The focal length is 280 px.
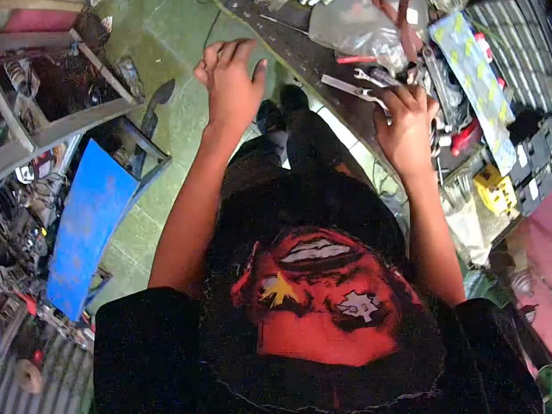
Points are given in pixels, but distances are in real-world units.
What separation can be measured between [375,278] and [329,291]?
0.06 meters

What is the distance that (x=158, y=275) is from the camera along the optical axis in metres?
0.33

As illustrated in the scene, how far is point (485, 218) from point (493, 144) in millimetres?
300

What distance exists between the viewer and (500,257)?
1131 mm

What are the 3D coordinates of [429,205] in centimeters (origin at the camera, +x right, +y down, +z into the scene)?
(21.4, 0.0, 34.9)

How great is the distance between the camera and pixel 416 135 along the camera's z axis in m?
0.33

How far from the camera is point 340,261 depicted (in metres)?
0.33

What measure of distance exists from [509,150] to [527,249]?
1.24 meters

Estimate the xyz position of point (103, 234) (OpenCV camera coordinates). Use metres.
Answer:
(-0.717, 0.122, 0.982)

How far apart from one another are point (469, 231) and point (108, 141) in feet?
5.21

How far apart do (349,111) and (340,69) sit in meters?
0.19

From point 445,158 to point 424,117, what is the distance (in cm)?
28.0

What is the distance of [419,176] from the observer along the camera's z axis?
34.7 cm

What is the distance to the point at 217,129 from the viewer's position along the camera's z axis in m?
0.37

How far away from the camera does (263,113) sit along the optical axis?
124.0cm

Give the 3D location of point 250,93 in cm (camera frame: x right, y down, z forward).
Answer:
(-3.8, -15.6, 36.1)

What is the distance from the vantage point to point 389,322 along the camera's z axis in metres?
0.25

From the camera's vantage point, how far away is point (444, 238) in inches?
13.76
